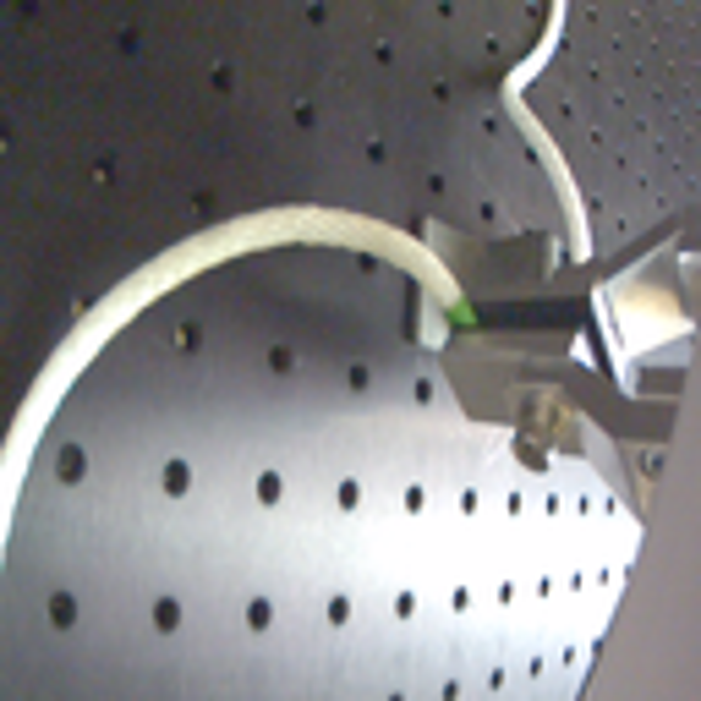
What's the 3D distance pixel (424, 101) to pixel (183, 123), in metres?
~0.08 metres
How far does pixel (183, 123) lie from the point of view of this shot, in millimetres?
Roughly 131 millimetres.
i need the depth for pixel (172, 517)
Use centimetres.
13 centimetres from the camera.
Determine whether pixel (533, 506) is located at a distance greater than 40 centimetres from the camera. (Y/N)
N
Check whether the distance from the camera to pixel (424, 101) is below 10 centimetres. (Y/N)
N
